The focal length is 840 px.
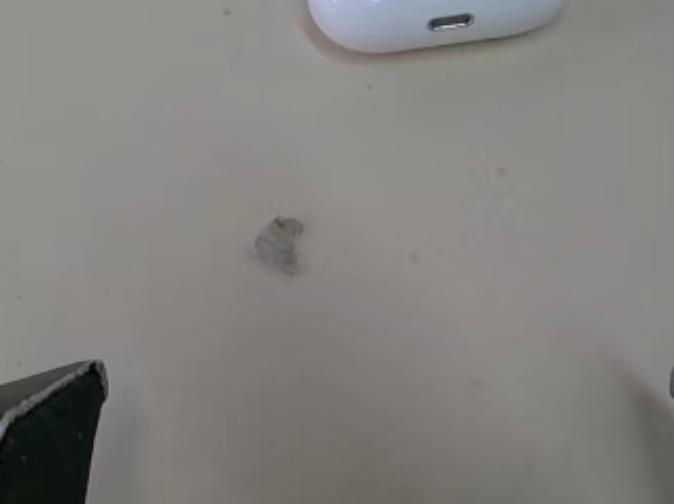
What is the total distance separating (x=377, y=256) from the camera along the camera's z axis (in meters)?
0.133

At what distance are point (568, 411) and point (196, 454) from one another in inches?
2.02

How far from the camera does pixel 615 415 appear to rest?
0.369ft

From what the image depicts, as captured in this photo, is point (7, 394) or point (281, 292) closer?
point (7, 394)

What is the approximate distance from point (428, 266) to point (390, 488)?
0.122 ft

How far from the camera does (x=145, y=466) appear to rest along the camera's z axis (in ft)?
0.367

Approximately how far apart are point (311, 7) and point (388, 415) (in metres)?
0.085

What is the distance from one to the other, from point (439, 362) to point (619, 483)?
1.16 inches

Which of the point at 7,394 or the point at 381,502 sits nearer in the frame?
the point at 7,394

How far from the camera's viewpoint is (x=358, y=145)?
148mm

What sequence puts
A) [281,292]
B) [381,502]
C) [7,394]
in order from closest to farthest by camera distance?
[7,394], [381,502], [281,292]

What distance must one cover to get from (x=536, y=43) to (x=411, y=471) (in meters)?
0.088

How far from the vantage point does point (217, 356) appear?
0.406 ft

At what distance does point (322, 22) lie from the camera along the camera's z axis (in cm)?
16.2

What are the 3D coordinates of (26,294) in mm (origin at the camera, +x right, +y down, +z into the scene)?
(-50, 7, 135)

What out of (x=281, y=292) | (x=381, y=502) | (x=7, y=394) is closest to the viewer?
(x=7, y=394)

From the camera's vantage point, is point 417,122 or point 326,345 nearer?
point 326,345

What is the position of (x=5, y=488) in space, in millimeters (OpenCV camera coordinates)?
(-28, 20, 69)

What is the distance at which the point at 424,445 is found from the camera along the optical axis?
112mm

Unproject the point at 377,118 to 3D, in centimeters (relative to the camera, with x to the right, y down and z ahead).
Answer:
(0.7, -2.3, 15.1)

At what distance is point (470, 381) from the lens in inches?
4.62

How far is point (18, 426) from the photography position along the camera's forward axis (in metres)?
0.074

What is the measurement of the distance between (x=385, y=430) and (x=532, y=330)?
0.027m
